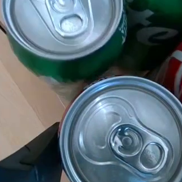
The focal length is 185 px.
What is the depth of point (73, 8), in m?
0.08
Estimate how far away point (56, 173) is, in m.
0.09
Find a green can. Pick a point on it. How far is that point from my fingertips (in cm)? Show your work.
Where the fingertips would meet: at (119, 132), depth ≈ 10.9 cm
Green can: at (61, 34), depth ≈ 8.1 cm
Forward = object depth − fingertip depth = 8.1 − 10.9 = -2.8 cm
Right of the fingertips ≈ -2.8 cm
Down from the fingertips ≈ -4.8 cm
Distance = √(forward² + right² + down²) = √((-2.8)² + (-2.8)² + (-4.8)²) = 6.2 cm
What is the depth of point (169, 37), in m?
0.11
